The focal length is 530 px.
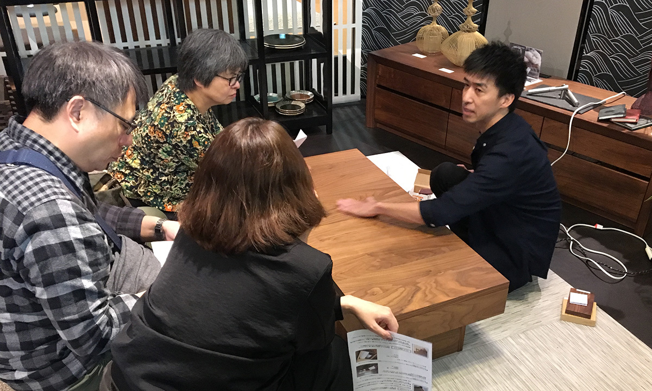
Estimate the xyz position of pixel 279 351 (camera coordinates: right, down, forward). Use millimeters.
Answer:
(-95, 313, 1058)

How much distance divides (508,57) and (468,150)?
48.2 inches

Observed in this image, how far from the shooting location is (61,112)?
3.73 ft

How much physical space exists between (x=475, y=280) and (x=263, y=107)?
2.20m

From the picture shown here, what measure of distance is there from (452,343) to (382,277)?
438 mm

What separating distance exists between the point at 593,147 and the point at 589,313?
0.97 meters

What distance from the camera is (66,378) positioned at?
1.22 metres

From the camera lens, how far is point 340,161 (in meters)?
2.36

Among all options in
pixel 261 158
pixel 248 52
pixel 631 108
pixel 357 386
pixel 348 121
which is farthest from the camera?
pixel 348 121

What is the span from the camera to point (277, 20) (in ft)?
11.9

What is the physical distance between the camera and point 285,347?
1.06 m

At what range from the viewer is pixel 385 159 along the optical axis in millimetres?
3299

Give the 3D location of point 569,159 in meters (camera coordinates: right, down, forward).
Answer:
(1.27, -0.19, 2.74)

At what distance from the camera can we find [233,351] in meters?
1.01

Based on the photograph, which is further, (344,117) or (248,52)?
(344,117)

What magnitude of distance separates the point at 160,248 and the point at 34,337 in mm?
523

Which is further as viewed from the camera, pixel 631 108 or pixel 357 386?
pixel 631 108

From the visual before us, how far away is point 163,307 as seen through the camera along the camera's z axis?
1.02 metres

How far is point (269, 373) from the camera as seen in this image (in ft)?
3.52

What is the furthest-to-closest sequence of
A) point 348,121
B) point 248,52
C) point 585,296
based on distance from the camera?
1. point 348,121
2. point 248,52
3. point 585,296

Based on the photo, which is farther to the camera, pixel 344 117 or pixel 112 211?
pixel 344 117

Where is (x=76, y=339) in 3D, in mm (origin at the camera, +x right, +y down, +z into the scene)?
(-534, 308, 1125)
